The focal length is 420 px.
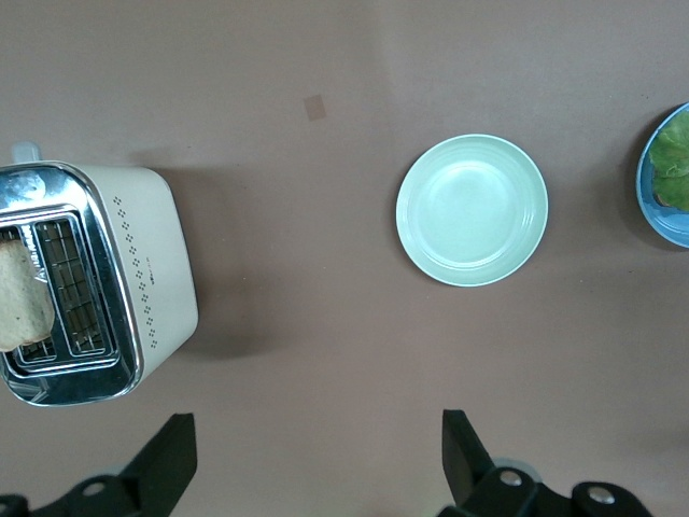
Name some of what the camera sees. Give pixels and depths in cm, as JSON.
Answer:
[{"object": "toaster", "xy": [141, 270], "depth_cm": 45.1}]

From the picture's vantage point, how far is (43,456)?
66.1 centimetres

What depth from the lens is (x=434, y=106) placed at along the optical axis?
0.547 metres

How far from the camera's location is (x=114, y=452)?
657mm

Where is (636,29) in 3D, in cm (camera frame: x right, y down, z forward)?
(36.6, -29.6, 52.5)

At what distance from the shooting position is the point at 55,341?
0.422 metres

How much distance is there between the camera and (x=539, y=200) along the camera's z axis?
1.805ft

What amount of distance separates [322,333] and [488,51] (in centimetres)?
44.1

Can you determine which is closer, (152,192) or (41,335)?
(41,335)

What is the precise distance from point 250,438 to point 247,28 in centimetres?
58.8

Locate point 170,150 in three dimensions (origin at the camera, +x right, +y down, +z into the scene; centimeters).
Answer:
(-24.1, -15.3, 56.5)

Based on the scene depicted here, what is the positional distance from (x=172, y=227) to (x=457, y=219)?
1.241 ft

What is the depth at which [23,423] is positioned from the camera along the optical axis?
649 millimetres

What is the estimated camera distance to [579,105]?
543 millimetres

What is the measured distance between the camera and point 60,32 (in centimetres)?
53.9

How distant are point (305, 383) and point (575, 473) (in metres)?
0.445

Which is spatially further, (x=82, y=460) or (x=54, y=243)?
(x=82, y=460)

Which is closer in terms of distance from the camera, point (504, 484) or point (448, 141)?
point (504, 484)
